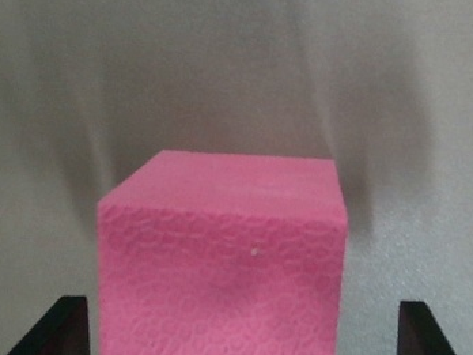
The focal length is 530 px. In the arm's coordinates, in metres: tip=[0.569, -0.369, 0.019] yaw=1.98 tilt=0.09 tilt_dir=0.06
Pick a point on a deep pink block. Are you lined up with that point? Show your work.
Deep pink block: pixel (223, 294)
Going straight down, the gripper lands at: (244, 327)
Gap right in the image ≈ -0.001 m
Gap up in the image ≈ 0.029 m
Image right, in the arm's axes = (cos(yaw), sin(yaw)) = (cos(1.98), sin(1.98)) = (-0.398, 0.917)
Image up, in the arm's axes = (-sin(yaw), cos(yaw)) = (-0.917, -0.398)
Move = gap right × image right + gap up × image up = -0.001 × (-0.398, 0.917) + 0.029 × (-0.917, -0.398) = (-0.026, -0.012) m
Goal = tip + move = (0.569, -0.369) + (-0.026, -0.012) = (0.543, -0.381) m
Length of the move = √((-0.026)² + (-0.012)²) = 0.029 m
Lined up (within 0.02 m)? 0.029 ≥ 0.02, so no
